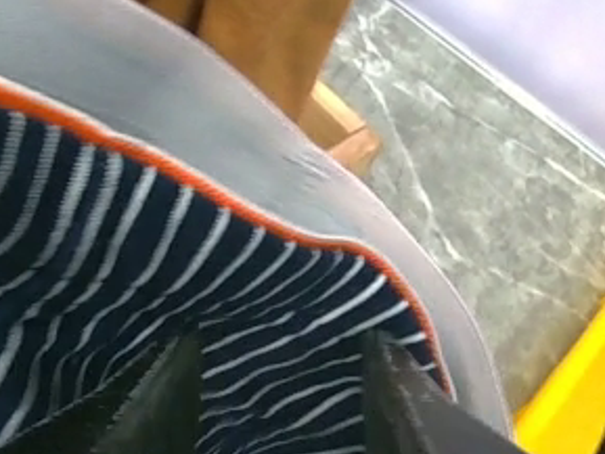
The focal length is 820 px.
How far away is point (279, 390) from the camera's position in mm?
152

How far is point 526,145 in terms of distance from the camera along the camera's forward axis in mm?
617

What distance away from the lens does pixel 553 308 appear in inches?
20.65

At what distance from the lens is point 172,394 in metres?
0.12

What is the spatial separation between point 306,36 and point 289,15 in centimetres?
1.1

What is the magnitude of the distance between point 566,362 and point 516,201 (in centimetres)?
18.0

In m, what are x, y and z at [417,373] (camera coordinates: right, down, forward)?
(0.017, 0.021, 0.119)

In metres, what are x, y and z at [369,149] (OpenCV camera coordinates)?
(0.039, -0.045, 0.479)

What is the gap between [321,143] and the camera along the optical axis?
479mm

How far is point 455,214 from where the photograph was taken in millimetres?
545

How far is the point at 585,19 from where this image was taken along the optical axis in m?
0.65

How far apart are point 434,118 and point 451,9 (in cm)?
16.0

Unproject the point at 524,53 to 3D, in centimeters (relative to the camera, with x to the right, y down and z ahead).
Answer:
(18.7, -14.7, 69.2)

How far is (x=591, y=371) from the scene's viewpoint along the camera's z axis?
0.42 meters

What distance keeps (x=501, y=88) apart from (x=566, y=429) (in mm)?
325

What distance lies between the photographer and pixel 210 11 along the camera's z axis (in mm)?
214

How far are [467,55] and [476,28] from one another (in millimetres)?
57
